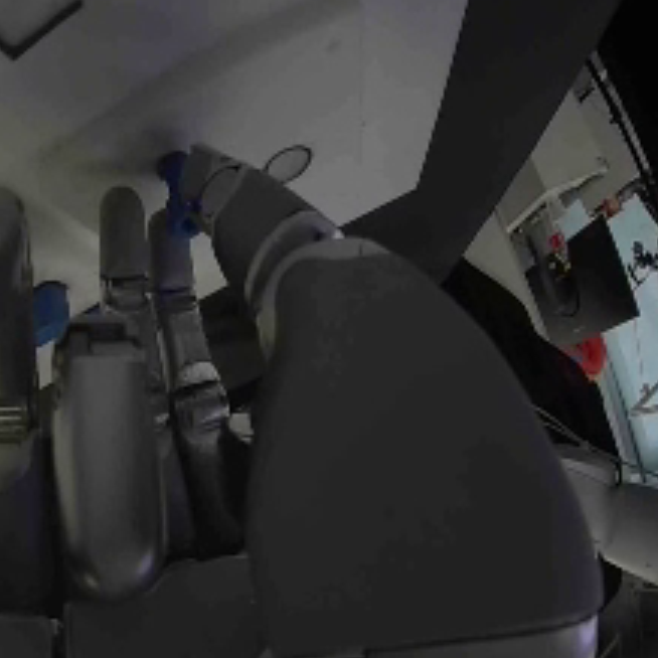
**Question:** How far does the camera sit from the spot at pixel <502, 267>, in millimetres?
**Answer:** around 1659mm

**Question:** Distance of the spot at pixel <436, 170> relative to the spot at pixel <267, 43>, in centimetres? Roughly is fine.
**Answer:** around 18cm

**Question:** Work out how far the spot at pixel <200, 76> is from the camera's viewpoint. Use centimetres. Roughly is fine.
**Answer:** around 10cm

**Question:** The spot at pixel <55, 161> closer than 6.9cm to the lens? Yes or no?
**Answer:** no

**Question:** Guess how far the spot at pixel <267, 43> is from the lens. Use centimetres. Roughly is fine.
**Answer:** around 11cm

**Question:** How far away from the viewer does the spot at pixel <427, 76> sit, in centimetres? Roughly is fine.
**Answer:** around 16cm

